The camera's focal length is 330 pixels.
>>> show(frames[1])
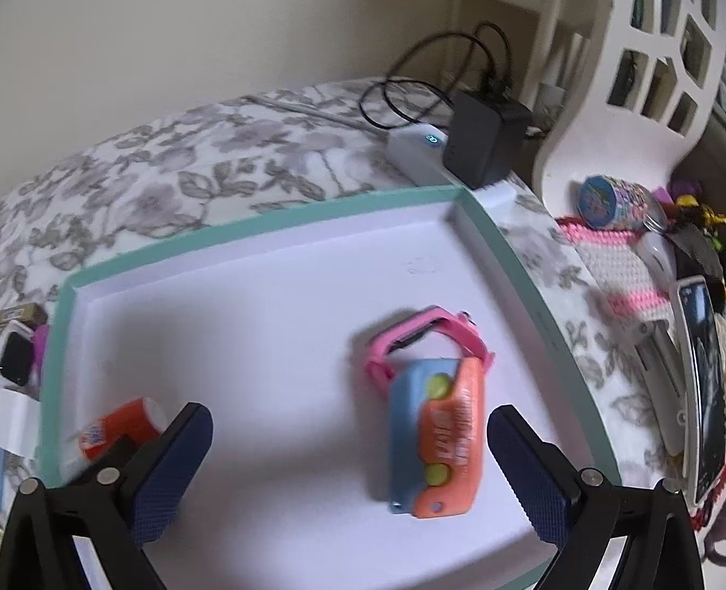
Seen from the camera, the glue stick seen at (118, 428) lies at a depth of 123 millimetres.
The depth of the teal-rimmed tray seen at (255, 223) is 196 millimetres.
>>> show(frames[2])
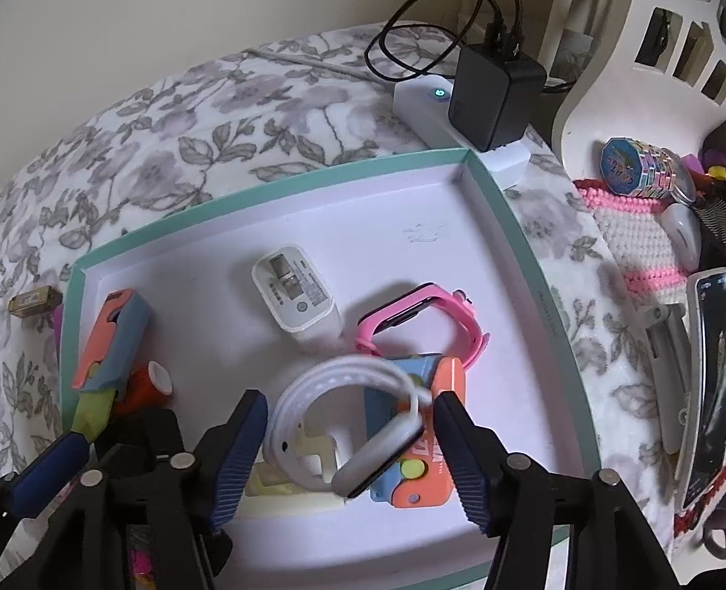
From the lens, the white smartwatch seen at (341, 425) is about 161 millimetres away.
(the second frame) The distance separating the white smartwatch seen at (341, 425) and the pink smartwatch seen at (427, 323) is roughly 72 millimetres.
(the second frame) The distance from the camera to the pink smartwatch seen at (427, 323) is 181 millimetres.
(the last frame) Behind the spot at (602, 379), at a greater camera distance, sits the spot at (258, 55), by 147 millimetres.
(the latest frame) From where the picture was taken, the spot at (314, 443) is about 137 millimetres away.
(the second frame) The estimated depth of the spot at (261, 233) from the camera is 206 millimetres.
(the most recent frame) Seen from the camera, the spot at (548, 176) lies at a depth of 227 millimetres.
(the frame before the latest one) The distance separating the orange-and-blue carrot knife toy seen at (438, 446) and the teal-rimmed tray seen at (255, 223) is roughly 162 millimetres.
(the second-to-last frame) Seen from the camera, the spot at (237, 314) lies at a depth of 187 millimetres.
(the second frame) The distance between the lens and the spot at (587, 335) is 177 millimetres.
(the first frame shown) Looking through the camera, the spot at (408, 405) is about 128 millimetres away.
